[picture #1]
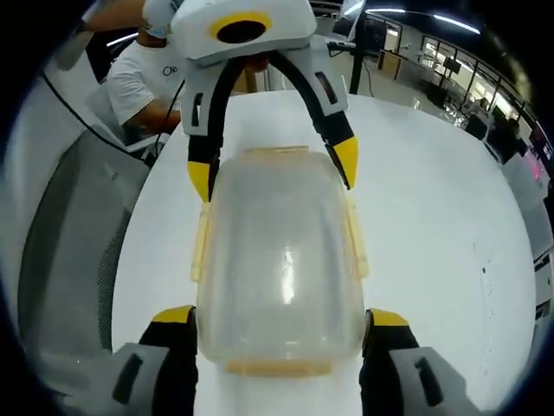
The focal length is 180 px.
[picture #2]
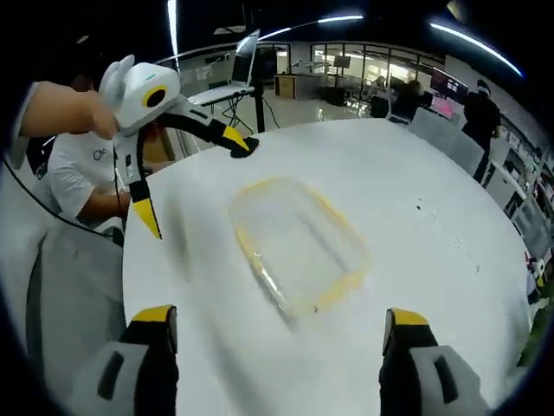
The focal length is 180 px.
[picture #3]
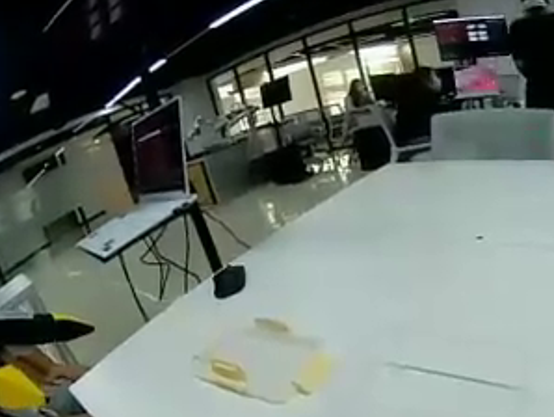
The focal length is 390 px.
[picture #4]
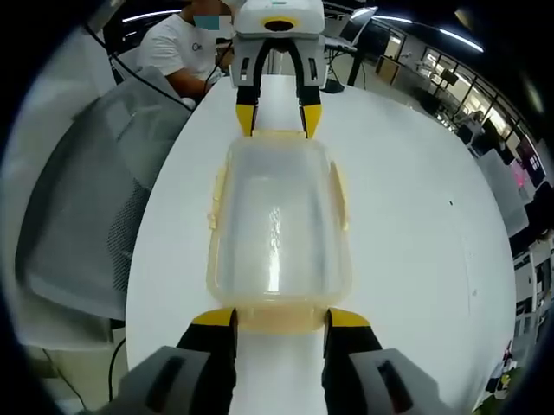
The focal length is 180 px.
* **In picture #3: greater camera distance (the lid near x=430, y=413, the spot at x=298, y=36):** the spot at x=298, y=36
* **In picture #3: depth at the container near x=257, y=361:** 47.4 centimeters
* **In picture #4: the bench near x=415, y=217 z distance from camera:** 24.6 centimeters
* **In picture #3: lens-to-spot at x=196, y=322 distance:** 63.9 centimeters
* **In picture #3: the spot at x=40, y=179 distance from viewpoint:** 540.7 centimeters
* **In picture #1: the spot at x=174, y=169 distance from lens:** 27.2 centimeters
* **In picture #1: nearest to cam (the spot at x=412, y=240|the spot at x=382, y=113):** the spot at x=412, y=240
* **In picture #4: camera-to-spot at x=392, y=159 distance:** 30.5 centimeters
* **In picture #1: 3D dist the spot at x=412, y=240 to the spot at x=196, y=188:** 25.6 centimeters
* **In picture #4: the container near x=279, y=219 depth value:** 20.7 centimeters
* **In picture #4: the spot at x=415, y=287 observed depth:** 19.2 centimeters
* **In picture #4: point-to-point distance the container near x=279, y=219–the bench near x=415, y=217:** 23.7 centimeters
